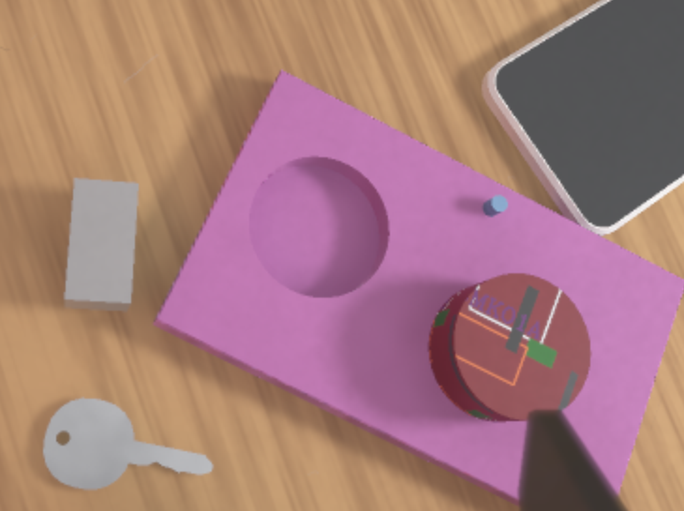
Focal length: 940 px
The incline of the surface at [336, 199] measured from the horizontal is 0 deg.
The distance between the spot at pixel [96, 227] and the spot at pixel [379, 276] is 0.087 metres.
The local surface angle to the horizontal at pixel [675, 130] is 0 deg.
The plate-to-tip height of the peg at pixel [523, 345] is 0.020 metres.
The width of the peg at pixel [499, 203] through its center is 0.005 metres.
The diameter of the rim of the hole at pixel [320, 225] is 0.045 metres.
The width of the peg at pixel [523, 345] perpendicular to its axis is 0.042 metres.
